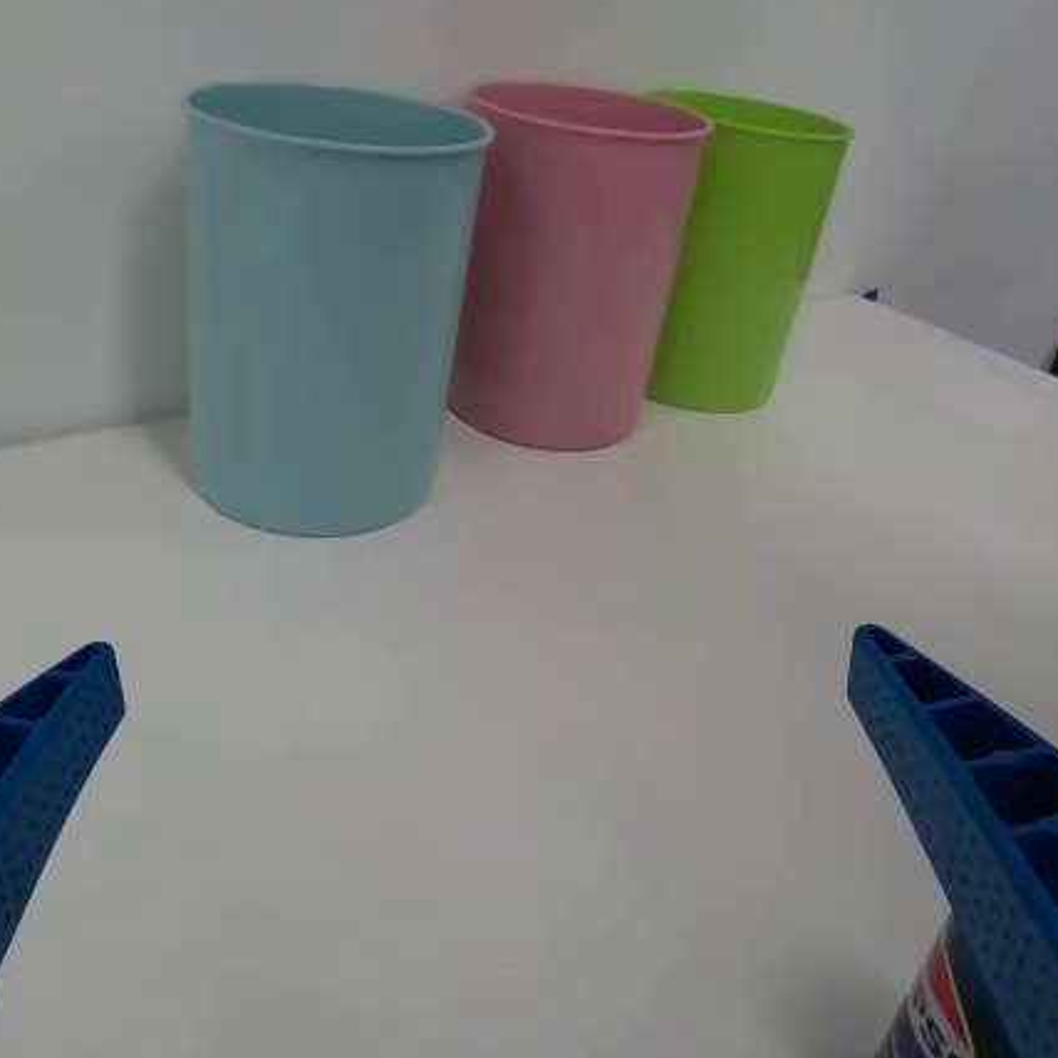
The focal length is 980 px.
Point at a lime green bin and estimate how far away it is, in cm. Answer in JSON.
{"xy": [744, 249], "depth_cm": 70.3}
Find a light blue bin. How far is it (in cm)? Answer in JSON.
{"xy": [325, 306], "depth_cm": 48.5}
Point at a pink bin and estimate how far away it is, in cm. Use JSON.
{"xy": [568, 263], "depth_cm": 61.6}
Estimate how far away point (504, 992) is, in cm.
32.7
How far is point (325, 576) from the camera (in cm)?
51.6
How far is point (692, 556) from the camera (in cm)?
57.9
